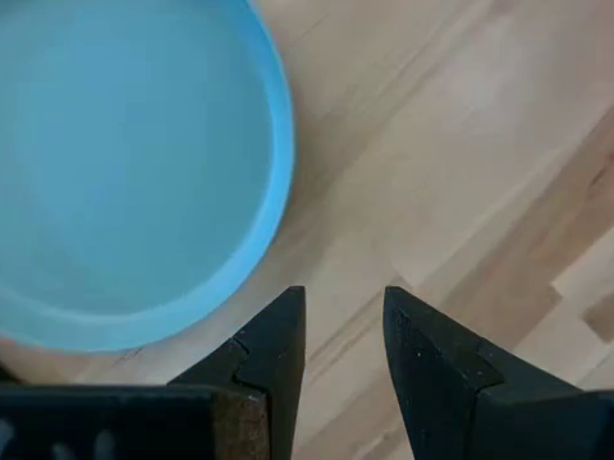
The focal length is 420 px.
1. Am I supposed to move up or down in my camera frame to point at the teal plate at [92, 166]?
The gripper should go up.
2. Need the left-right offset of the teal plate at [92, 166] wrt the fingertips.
0.11 metres left or so.
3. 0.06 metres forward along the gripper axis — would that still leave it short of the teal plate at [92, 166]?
yep
